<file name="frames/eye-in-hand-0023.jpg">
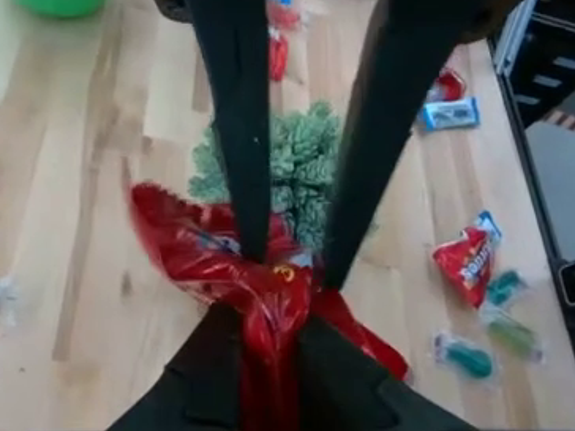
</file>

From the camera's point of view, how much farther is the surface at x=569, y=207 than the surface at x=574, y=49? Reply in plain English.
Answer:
1.189 metres.
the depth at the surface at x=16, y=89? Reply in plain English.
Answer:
Estimated at 0.454 metres.
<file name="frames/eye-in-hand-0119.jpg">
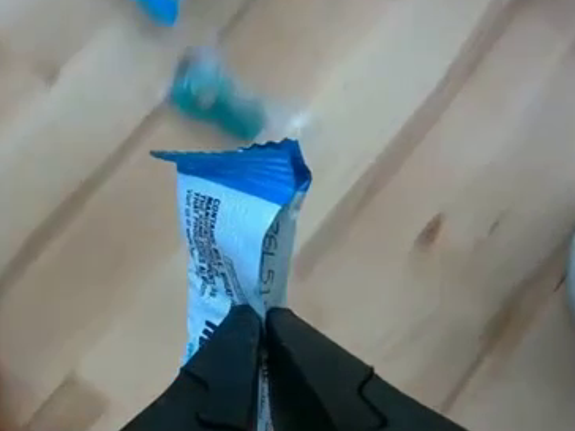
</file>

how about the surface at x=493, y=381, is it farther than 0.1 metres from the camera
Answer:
Yes.
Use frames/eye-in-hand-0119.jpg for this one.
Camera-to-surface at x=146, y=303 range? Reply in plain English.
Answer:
0.219 metres.
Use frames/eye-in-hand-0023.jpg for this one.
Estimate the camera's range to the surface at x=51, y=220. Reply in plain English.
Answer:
Around 0.407 metres.
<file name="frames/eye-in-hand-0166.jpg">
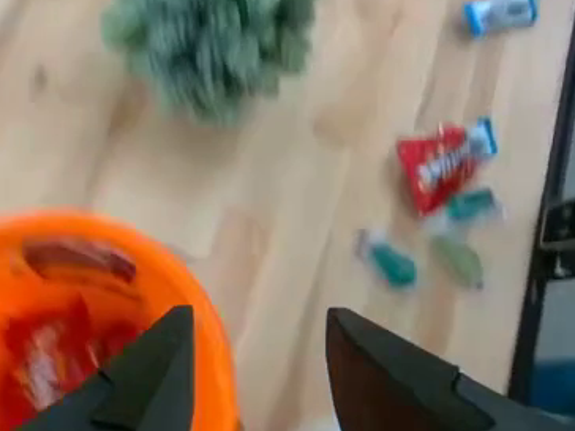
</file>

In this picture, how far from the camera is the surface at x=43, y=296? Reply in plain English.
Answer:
Depth: 0.297 metres.
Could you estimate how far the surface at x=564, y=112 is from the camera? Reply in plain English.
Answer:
It's about 0.546 metres away.
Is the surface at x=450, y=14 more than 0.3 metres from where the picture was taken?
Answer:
Yes.
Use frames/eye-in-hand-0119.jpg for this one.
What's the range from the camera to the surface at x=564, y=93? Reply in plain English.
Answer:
It's 0.308 metres away.
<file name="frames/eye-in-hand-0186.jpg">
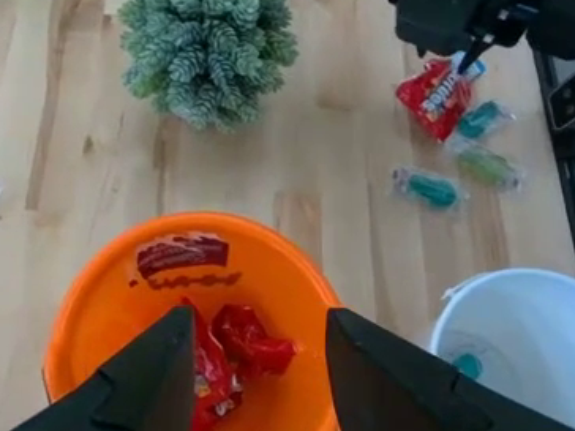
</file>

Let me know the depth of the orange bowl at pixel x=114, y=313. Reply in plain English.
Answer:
Its depth is about 0.321 metres.
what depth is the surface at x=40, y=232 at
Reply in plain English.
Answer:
0.414 metres, roughly.
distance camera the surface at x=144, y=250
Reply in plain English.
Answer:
Close to 0.306 metres.
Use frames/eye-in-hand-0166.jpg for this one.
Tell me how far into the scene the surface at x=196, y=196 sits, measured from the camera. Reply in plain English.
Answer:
About 0.395 metres.
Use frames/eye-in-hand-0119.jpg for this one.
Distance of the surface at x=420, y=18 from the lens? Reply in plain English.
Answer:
That's 0.273 metres.
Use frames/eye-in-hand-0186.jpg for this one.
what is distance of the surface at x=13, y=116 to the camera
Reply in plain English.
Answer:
Close to 0.451 metres.
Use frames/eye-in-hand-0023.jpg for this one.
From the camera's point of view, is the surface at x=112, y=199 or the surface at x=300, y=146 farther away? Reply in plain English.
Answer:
The surface at x=112, y=199 is deeper.
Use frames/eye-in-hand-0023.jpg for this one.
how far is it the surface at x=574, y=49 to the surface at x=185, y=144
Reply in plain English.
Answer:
Close to 0.647 metres.
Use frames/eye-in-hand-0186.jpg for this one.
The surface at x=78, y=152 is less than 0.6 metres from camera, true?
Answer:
Yes.
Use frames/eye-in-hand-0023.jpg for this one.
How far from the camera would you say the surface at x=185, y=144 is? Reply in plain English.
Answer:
About 0.495 metres from the camera.
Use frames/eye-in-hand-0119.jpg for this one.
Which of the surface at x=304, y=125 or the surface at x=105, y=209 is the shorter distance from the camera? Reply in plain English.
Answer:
It's the surface at x=105, y=209.
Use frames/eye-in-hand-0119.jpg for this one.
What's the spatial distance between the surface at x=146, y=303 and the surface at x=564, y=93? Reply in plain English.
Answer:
It's about 0.254 metres.
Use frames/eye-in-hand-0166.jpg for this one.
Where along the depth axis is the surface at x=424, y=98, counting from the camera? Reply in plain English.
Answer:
The surface at x=424, y=98 sits about 0.494 metres away.
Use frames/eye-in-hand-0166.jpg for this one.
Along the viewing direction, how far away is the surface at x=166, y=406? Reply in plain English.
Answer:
Looks like 0.071 metres.
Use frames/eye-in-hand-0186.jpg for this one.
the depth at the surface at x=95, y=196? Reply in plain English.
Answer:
About 0.436 metres from the camera.
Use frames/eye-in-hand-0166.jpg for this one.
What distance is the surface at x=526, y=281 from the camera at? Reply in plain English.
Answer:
Close to 0.479 metres.
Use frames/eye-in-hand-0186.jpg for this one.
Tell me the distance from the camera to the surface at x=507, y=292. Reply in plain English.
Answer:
It's roughly 0.366 metres from the lens.
